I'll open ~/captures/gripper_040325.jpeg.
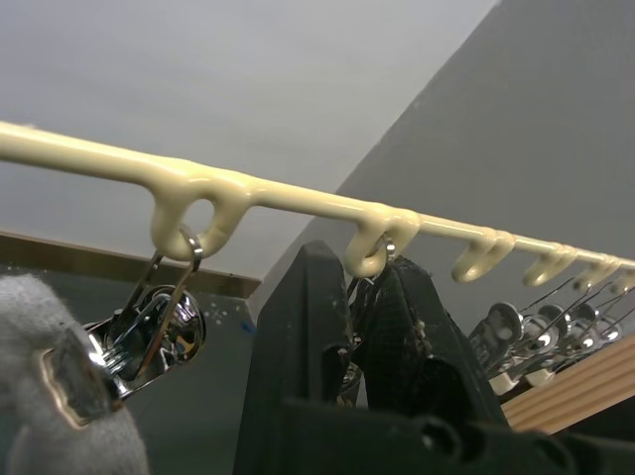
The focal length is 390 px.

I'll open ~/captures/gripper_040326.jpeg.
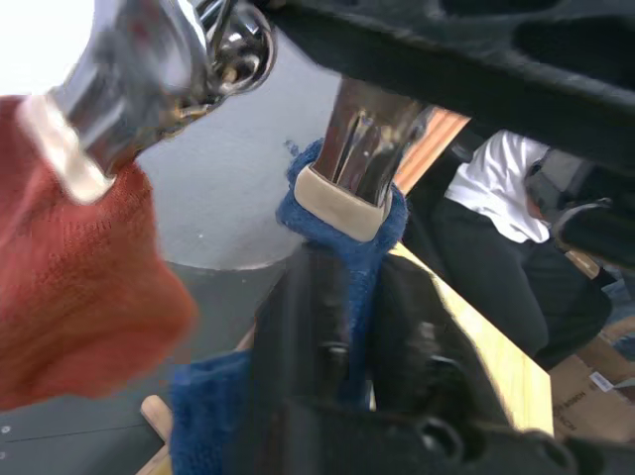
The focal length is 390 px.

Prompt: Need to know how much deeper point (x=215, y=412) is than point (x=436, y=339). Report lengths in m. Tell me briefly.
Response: The front-to-back separation from point (x=436, y=339) back to point (x=215, y=412) is 0.023m.

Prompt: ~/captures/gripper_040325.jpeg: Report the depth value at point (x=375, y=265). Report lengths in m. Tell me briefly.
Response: Point (x=375, y=265) lies at roughly 0.091m from the camera.

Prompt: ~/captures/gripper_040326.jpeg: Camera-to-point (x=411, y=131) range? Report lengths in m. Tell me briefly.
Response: Point (x=411, y=131) is at a depth of 0.070m.

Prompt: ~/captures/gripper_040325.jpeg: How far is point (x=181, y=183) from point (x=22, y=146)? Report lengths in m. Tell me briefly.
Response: distance from point (x=181, y=183) to point (x=22, y=146) is roughly 0.024m

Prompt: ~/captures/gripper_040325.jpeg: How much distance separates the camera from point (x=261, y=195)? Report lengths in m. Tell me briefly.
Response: The distance from the camera to point (x=261, y=195) is 0.075m.

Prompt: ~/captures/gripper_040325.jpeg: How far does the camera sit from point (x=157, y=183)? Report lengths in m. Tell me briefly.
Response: The depth of point (x=157, y=183) is 0.068m.

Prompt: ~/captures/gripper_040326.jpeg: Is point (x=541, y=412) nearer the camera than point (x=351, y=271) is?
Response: no

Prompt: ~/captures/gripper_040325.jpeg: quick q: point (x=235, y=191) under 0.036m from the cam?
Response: no

